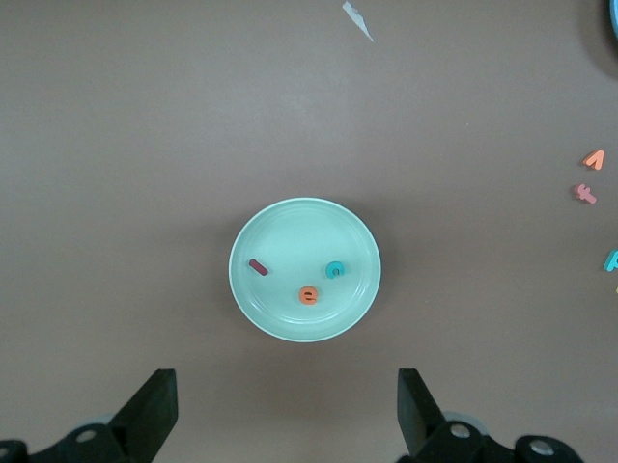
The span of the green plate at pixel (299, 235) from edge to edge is 19.6 cm.
